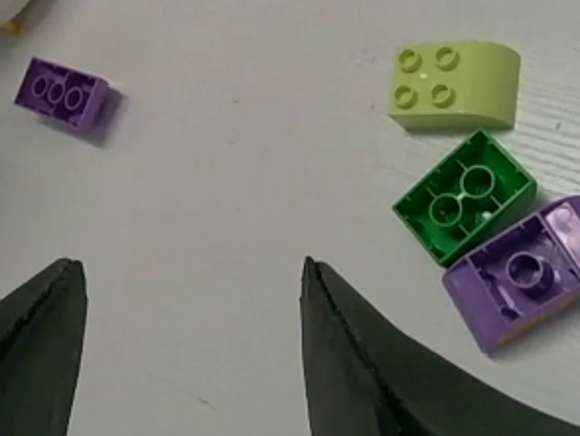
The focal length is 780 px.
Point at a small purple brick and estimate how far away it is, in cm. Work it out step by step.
Position in the image: (551, 259)
Endpoints: (510, 228), (558, 310)
Size in pixels = sqrt((558 - 510)^2 + (310 - 228)^2) = 95 px
True size ≈ 3.3 cm
Depth = focal length * true size / size in pixels = 780 * 3.3 / 95 = 27.1 cm
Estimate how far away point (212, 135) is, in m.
0.403
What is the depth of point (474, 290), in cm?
29.0
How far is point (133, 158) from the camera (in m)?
0.431
